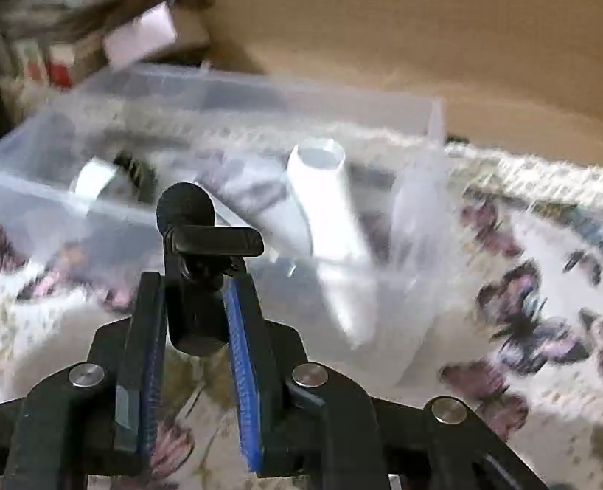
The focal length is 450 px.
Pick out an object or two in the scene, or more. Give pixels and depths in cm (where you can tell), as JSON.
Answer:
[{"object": "small black clip-on microphone", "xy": [195, 249], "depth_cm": 12.4}, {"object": "clear plastic bin", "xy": [394, 116]}, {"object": "white tube", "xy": [325, 212], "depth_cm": 26.8}]

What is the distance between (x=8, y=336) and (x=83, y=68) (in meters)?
0.251

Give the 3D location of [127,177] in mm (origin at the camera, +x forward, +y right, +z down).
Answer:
(284, -115, -44)

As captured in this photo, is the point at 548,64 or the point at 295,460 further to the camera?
the point at 548,64

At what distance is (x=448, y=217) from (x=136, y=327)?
151mm

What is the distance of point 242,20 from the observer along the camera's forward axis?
38.5 centimetres

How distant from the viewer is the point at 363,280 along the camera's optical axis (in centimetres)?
18.2

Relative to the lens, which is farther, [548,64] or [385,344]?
[548,64]

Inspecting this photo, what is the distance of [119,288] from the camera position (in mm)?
244

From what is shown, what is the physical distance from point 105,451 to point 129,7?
364 mm

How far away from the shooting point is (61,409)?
66 mm

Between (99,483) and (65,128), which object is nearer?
(99,483)

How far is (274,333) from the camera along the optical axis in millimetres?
103

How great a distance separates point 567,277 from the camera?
270 mm

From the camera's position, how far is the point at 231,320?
10.5 cm

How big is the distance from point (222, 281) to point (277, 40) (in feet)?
1.102

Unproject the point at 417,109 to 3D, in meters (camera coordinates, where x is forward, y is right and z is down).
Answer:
(0.288, 0.080, -0.086)

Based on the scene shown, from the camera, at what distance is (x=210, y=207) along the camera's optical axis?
15.1cm
